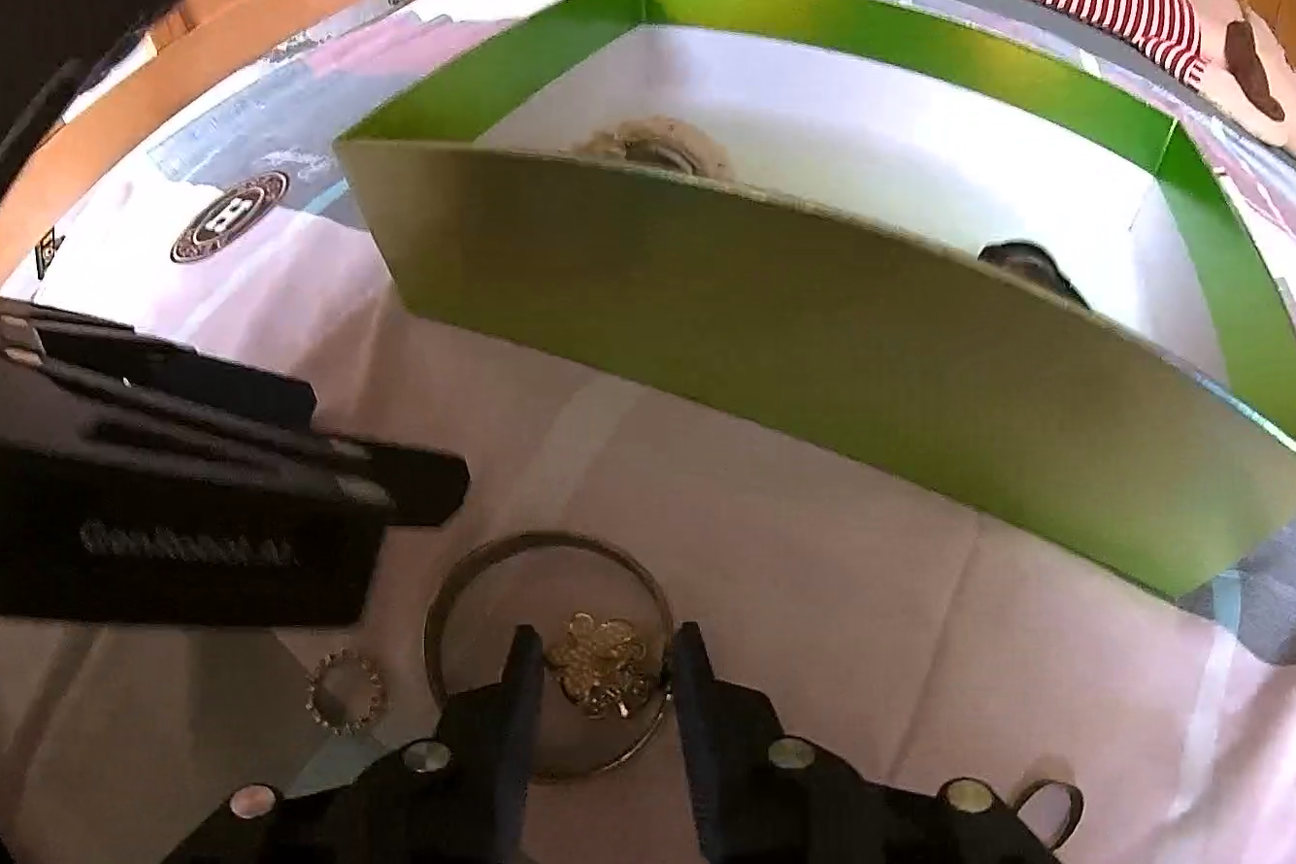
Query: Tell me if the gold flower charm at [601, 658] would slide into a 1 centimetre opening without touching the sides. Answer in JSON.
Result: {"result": false}
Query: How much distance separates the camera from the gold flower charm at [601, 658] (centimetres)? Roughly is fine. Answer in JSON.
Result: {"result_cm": 13}
